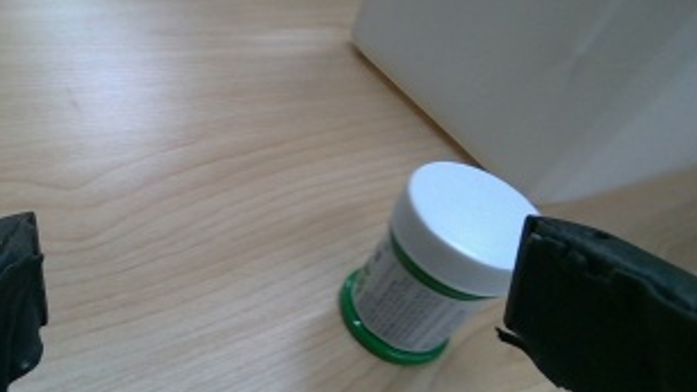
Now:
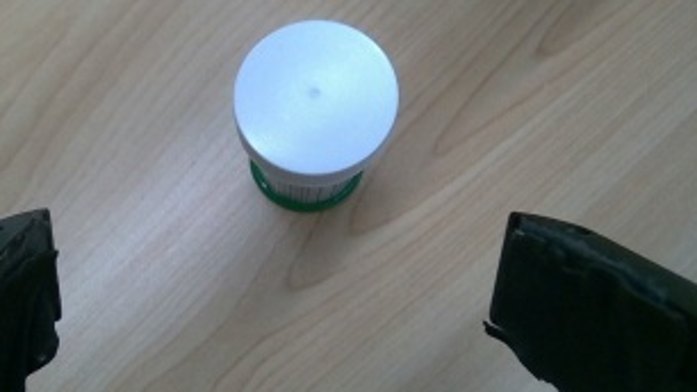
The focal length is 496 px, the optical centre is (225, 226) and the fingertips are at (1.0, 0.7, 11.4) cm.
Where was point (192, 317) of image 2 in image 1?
out of view
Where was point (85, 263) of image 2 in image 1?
[141, 319]
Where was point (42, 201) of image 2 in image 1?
[118, 248]
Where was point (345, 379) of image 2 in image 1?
out of view
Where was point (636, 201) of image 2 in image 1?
out of view
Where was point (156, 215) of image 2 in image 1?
[234, 306]
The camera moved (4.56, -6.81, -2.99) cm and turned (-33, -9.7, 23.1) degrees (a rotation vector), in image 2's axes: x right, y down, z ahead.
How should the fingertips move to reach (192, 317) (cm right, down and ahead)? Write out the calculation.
Same point in image 1: out of view, so can't triangulate
Depth by eye ≈ 16.9 cm
Right of the camera = (x − centre x) × depth / focal length = (192 − 225) × 16.9 / 496 = -1.1 cm
Down from the camera = (y − centre y) × depth / focal length = (317 − 226) × 16.9 / 496 = 3.1 cm
Offset = (right, down, depth) − fingertips = (-1.1, 3.1, 16.9) − (1.0, 0.7, 11.4) = (-2.1, 2.4, 5.5) cm
Would the fingertips close on that exact spot? no
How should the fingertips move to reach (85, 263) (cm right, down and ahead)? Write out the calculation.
Same point in image 1: (141, 319)
Lens distortion: small
Without the rotation = (141, 319) rotated by (33, 9.7, -23.1) degrees = (208, 40)
Shift in y = 40 − 263 = -223 px
Pixels from centre = 40 − 226 = -186 px
Depth = (focal length × move down − pixels from centre × move ahead) / shift = (496 × (-6.81) − (-186) × (-2.99)) / (-223) = (-3377.76 − 556.14) / (-223) = -3933.9 / (-223) = 17.6 cm
Right of the camera = (x − centre x) × depth / focal length = (85 − 225) × 17.6 / 496 = -5.0 cm
Down from the camera = (y − centre y) × depth / focal length = (263 − 226) × 17.6 / 496 = 1.3 cm
Offset = (right, down, depth) − fingertips = (-5.0, 1.3, 17.6) − (1.0, 0.7, 11.4) = (-6.0, 0.6, 6.2) cm
Would the fingertips close on that exact spot? no
